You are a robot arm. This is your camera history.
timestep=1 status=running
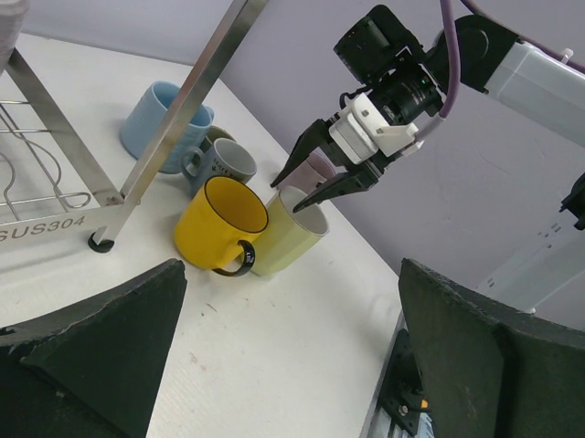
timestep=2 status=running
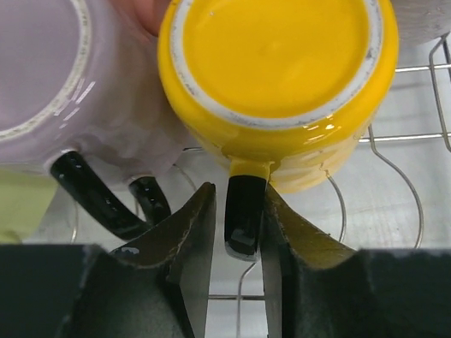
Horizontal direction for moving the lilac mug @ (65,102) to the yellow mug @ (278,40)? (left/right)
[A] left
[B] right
B

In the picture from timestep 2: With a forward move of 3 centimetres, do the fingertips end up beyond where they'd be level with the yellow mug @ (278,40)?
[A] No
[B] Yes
B

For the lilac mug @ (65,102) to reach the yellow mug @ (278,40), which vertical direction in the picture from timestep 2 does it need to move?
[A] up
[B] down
A

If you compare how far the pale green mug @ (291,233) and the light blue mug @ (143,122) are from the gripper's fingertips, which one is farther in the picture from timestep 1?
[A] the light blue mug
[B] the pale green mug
A

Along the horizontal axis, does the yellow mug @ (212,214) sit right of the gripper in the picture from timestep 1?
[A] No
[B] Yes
A

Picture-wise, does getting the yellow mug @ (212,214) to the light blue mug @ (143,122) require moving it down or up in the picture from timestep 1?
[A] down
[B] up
B

